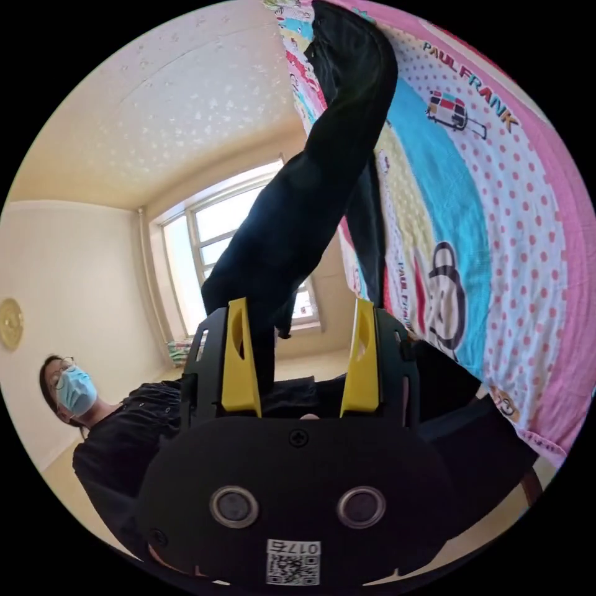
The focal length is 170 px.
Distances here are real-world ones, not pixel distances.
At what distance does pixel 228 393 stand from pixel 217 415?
1.0cm

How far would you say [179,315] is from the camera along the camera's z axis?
254.2cm

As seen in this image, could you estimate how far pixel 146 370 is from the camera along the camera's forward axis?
6.589 ft

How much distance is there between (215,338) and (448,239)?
374 millimetres

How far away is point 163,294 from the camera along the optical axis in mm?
2303

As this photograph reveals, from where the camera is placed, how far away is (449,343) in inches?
10.83

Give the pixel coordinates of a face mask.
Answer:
(68,385)

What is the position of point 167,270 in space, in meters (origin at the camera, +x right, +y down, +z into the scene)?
(-2.168, -0.548, 2.407)

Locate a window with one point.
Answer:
[211,248]

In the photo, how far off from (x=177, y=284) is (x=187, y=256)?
513 mm

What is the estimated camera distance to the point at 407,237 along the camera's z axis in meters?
0.373

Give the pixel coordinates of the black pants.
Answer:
(310,198)

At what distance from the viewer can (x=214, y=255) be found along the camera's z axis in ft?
7.455

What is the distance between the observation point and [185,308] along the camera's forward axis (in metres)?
2.542

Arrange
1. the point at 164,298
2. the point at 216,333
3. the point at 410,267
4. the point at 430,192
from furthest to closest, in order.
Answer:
the point at 164,298
the point at 410,267
the point at 430,192
the point at 216,333

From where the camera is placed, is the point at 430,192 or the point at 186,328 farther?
the point at 186,328

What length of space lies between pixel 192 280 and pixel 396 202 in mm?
2803

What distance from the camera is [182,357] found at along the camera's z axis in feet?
7.579

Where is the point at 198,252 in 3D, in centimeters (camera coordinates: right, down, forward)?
(-146.5, -75.6, 226.0)

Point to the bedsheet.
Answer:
[496,217]

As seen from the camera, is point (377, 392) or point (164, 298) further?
point (164, 298)
